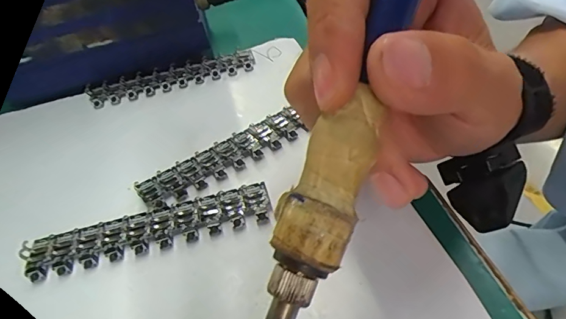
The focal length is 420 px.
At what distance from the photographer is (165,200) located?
8.09 inches

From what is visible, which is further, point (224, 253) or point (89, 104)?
point (89, 104)

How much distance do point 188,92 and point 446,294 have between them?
7.58 inches

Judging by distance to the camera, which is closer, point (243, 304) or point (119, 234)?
point (243, 304)

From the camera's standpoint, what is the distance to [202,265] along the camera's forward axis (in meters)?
0.181

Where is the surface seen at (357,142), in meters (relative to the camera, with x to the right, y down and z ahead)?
(0.020, -0.005, 0.116)

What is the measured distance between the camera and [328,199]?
0.116 meters

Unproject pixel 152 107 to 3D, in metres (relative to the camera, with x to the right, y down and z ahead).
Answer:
(-0.085, -0.033, 0.274)

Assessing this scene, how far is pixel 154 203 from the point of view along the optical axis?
8.00 inches

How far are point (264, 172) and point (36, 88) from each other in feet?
0.555

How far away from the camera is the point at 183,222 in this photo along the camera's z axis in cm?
19.3

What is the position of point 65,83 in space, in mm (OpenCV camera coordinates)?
(-141, -49, 274)

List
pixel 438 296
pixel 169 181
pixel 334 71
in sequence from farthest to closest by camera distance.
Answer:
pixel 169 181
pixel 438 296
pixel 334 71

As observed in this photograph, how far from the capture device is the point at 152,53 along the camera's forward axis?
276 millimetres

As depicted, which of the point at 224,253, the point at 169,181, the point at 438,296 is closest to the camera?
the point at 438,296

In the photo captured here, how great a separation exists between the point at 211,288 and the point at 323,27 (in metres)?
0.112

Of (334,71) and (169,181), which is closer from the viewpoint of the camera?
(334,71)

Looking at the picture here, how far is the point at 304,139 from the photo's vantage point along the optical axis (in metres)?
0.227

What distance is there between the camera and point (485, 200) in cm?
23.1

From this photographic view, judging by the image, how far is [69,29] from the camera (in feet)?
0.826

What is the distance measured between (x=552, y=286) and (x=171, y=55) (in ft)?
1.035

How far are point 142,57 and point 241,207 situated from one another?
140 millimetres

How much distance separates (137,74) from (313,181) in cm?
19.9
